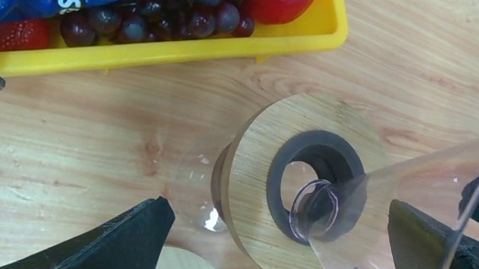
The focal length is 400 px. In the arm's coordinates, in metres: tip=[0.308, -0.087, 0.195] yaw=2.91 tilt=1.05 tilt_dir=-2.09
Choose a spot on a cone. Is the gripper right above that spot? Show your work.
Cone: pixel (414, 213)
Going straight down, the gripper lands at: (235, 205)
Error right in the picture ≈ 0.025 m
Error up in the picture ≈ -0.001 m
Picture right, in the arm's axes = (cos(yaw), sin(yaw)) = (cos(2.91), sin(2.91)) = (-0.973, 0.230)
Picture up, in the arm's axes = (-sin(yaw), cos(yaw)) = (-0.230, -0.973)
Move = error right × picture right + error up × picture up = 0.025 × (-0.973, 0.230) + (-0.001) × (-0.230, -0.973) = (-0.024, 0.007) m
Target = tip + move = (0.308, -0.087) + (-0.024, 0.007) = (0.284, -0.080) m
Length of the move = √((-0.024)² + 0.007²) = 0.025 m
Lined up (within 0.02 m)? 0.025 ≥ 0.02, so no
